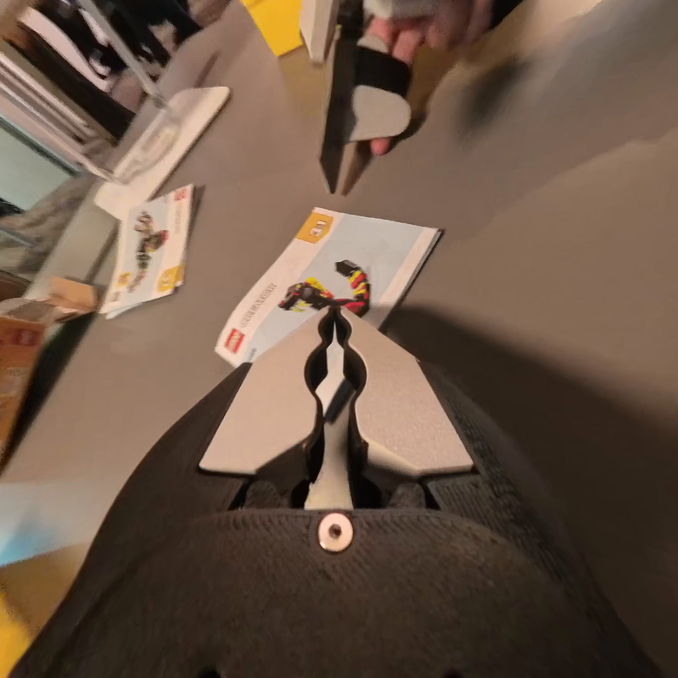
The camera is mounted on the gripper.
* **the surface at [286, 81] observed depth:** 324 mm
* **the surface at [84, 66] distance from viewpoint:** 2409 mm
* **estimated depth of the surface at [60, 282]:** 354 mm
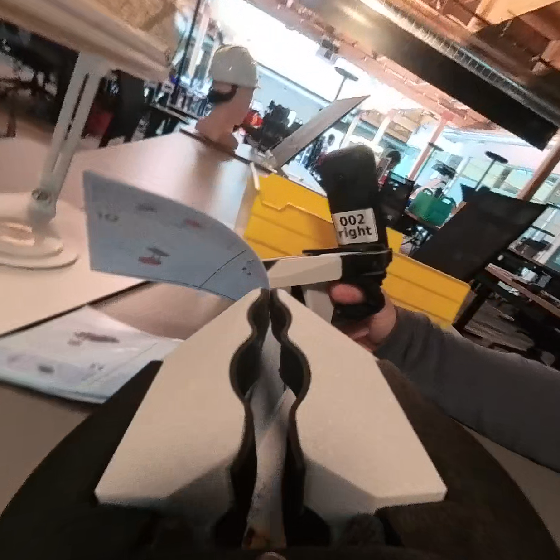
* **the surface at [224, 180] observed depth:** 1011 mm
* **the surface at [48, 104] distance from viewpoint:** 4068 mm
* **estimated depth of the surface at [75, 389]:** 178 mm
